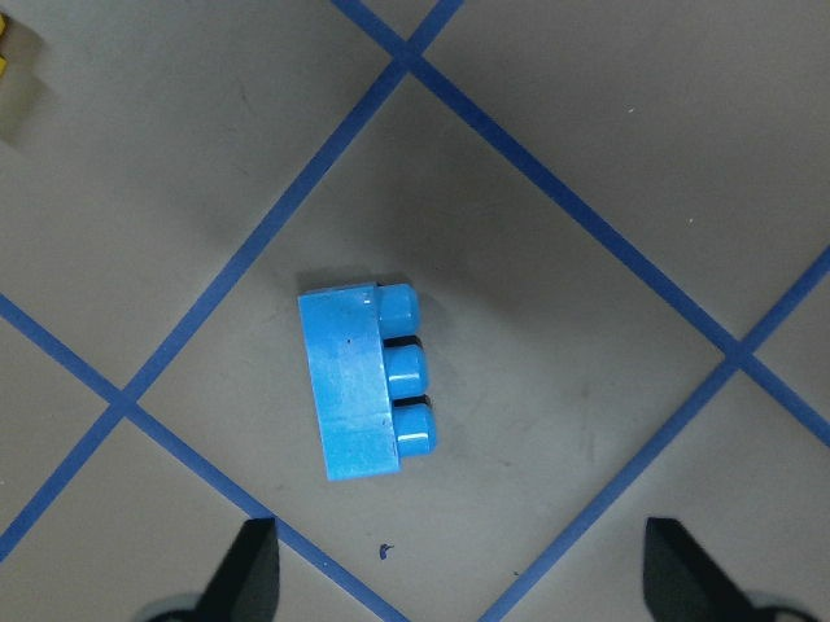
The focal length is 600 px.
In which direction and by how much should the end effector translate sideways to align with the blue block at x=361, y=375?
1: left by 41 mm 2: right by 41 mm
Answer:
1
